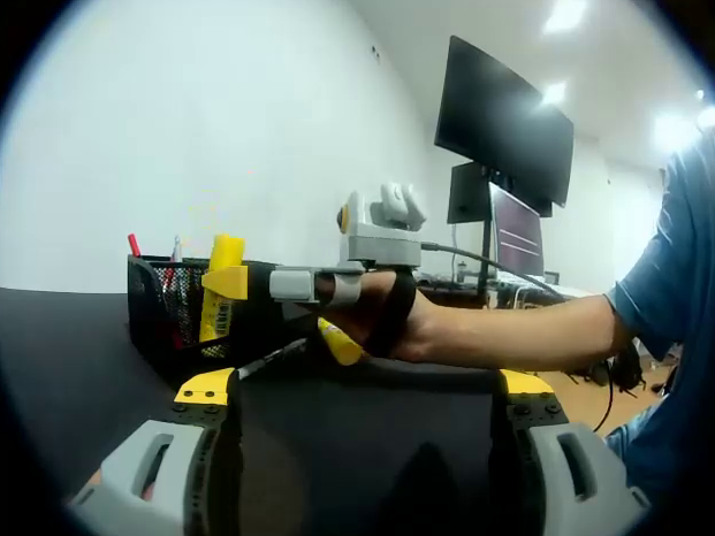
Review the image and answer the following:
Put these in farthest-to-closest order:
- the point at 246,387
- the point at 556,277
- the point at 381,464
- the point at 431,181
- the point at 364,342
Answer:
the point at 431,181 → the point at 556,277 → the point at 364,342 → the point at 246,387 → the point at 381,464

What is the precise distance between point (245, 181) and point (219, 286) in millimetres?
591

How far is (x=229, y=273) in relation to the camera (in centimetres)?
17.1

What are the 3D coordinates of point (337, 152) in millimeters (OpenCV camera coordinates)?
(-90, -518, 1004)

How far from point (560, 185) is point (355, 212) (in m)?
0.865

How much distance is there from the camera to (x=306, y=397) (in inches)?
7.14

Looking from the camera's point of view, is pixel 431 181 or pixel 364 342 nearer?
pixel 364 342

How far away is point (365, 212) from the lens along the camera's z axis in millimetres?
193

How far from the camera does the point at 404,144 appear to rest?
1.620 metres

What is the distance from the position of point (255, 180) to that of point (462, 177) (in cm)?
106.4

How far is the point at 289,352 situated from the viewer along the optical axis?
264 millimetres

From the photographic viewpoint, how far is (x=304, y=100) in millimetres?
771

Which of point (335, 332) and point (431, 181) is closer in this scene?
point (335, 332)

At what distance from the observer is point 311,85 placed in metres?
0.776

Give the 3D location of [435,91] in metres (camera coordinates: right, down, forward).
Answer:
(0.695, -1.589, 1.683)

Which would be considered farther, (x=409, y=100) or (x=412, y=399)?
(x=409, y=100)

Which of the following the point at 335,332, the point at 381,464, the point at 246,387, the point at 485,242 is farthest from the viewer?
the point at 485,242

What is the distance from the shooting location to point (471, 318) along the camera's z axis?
7.75 inches

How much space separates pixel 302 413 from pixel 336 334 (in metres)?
0.138

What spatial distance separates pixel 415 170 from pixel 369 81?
2.853 ft

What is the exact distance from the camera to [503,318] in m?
0.193

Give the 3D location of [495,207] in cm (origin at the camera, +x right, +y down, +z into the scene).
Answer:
(34.0, -14.9, 51.9)

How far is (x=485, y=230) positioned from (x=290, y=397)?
1.008m
